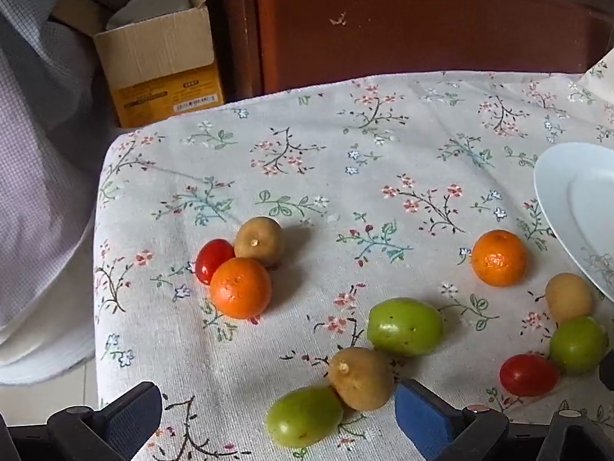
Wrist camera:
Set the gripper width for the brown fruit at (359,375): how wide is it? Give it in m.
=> 0.024 meters.
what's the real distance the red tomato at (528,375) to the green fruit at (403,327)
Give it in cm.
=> 6.6 centimeters.
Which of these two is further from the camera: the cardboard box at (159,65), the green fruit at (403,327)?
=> The cardboard box.
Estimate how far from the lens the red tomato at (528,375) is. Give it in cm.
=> 16.8 centimeters.
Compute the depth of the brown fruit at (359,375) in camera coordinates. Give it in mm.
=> 164 millimeters.
